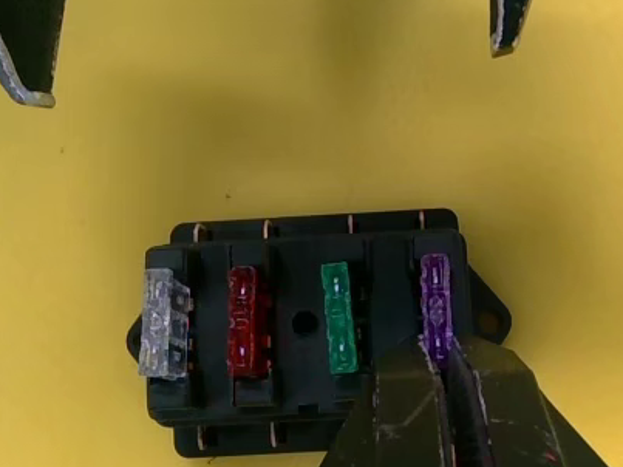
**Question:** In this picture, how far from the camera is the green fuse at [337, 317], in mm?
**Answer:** About 111 millimeters

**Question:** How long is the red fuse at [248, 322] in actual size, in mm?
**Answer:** About 20 millimeters

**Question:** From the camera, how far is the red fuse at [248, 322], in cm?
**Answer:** About 10.9 centimeters

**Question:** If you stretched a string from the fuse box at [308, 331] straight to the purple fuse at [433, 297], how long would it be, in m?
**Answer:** About 0.028 meters

